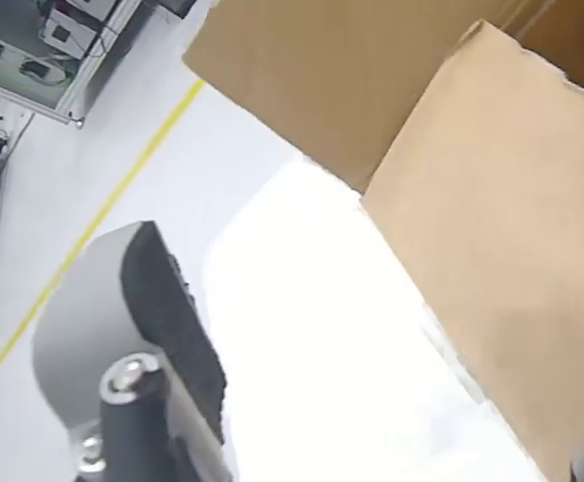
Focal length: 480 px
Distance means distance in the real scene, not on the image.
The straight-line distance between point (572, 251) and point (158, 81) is 112.2 in.
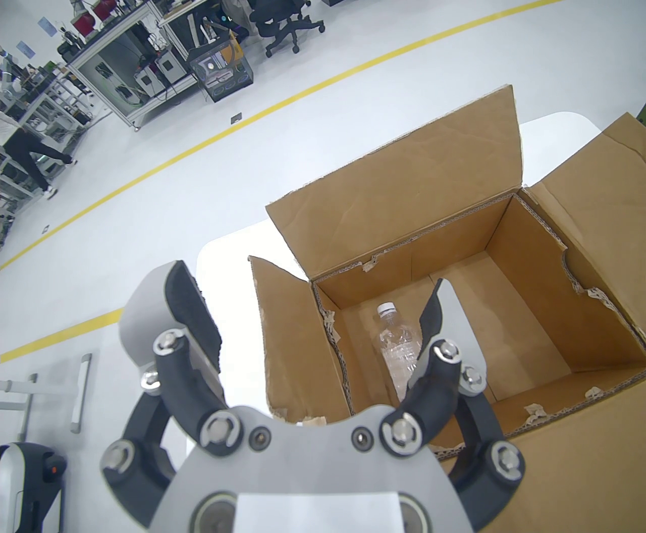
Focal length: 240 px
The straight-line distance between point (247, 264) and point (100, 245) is 88.4 in.
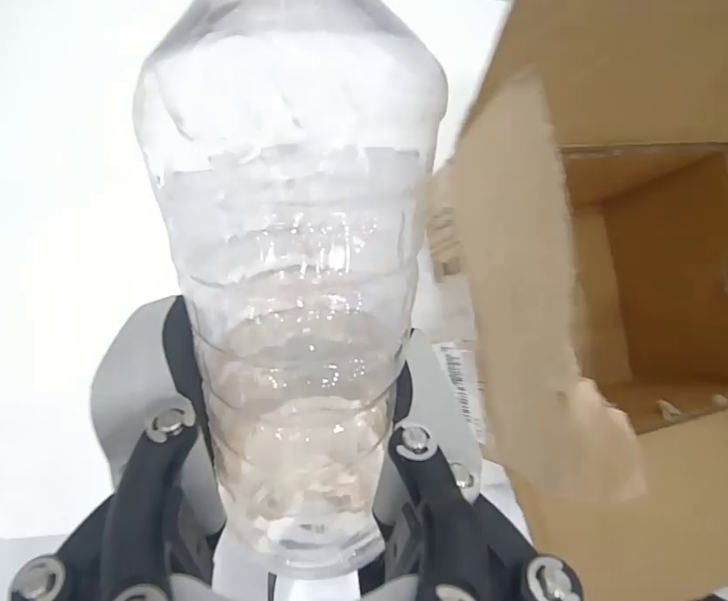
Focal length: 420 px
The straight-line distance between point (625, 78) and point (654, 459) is 11.4 in.
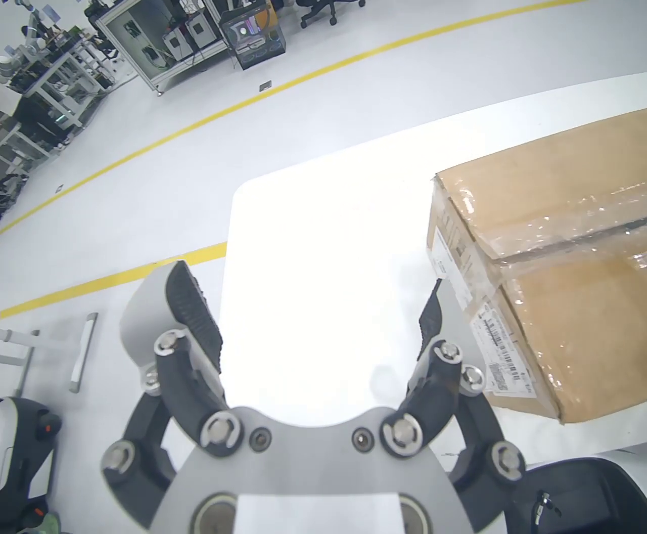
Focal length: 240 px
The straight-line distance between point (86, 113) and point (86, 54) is 57.7 in.
